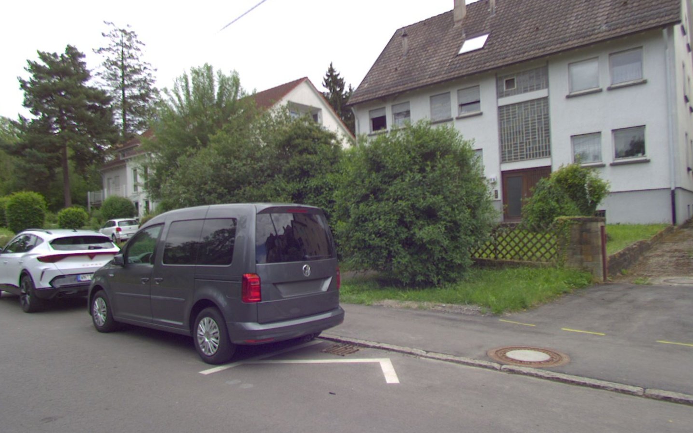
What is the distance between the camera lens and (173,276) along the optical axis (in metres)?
5.57

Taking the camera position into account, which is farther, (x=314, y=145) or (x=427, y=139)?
(x=314, y=145)

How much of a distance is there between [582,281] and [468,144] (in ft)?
11.1

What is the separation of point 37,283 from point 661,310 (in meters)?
9.92

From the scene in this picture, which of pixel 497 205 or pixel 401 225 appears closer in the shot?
pixel 401 225

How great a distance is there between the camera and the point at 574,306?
743 cm

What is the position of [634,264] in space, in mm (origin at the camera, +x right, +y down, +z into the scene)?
(6701, 1100, 11563)

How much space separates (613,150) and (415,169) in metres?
12.8

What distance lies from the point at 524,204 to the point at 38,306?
1481cm

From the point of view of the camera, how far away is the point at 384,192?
9.68 meters

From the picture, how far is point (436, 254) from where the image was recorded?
30.6ft

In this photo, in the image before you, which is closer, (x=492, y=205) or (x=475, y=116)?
(x=492, y=205)

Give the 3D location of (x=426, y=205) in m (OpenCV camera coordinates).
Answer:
(1.57, -0.22, 9.60)

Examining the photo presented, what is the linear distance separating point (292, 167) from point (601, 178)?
8.11 metres

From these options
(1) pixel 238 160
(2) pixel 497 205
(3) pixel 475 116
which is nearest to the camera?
(2) pixel 497 205

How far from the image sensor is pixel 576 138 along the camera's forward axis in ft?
64.5

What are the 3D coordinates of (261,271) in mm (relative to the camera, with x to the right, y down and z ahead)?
(-893, 553, 4947)

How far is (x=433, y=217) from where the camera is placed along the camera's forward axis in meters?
9.39

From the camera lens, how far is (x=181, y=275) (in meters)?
5.47

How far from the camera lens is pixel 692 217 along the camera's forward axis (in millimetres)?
18486

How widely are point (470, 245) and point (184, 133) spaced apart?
23452 millimetres

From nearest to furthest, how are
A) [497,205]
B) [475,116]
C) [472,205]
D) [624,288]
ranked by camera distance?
[624,288] → [472,205] → [497,205] → [475,116]

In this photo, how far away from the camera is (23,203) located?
29306 millimetres
